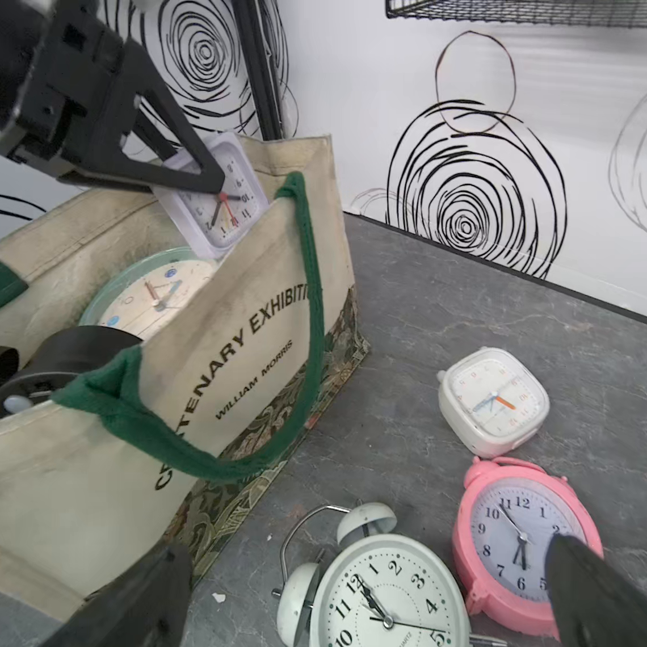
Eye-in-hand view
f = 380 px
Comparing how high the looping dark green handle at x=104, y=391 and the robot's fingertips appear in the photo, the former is higher.
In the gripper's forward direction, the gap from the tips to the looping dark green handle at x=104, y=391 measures 7.2 cm.
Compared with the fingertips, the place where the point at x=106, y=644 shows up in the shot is lower.
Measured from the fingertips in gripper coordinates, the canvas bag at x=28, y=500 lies 15.6 cm left, 5.1 cm down and 6.1 cm forward.
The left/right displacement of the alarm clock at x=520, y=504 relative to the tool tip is 12.6 cm right.
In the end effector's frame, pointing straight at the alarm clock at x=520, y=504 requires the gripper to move down.
